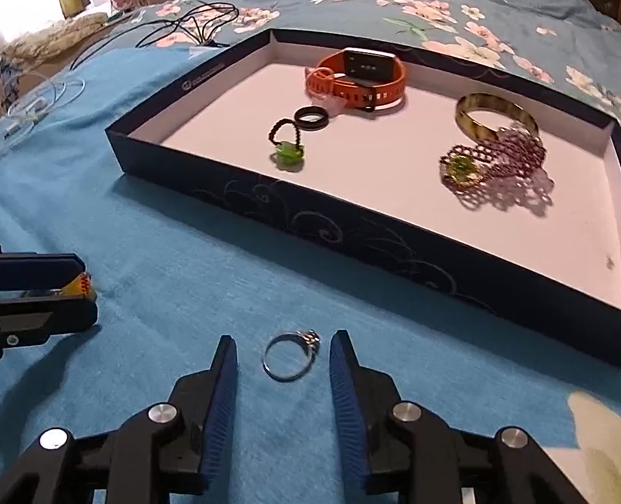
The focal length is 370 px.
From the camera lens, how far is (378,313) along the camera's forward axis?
13.8 cm

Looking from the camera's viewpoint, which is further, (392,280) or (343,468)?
(392,280)

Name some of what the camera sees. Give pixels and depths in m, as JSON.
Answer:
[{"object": "small stone", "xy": [290, 354], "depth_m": 0.129}]

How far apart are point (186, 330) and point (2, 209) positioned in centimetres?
19.3

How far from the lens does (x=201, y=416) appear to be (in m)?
0.078

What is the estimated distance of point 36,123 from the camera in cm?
27.6

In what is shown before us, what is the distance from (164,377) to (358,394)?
0.252 ft

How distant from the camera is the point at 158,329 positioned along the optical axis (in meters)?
0.137

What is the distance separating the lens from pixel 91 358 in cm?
12.7

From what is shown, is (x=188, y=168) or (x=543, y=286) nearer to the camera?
(x=543, y=286)

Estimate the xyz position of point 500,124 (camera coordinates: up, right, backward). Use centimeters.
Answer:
(8.9, 13.5, -22.1)

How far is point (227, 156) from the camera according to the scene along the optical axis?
207 millimetres

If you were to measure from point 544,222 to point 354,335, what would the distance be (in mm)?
121

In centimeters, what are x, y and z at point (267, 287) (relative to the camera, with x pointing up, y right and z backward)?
(-1.4, -1.7, -14.9)

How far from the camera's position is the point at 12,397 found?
0.112 metres

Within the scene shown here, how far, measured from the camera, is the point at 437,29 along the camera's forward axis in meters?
0.474

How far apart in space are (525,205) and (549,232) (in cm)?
2.1

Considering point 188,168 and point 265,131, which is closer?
point 188,168
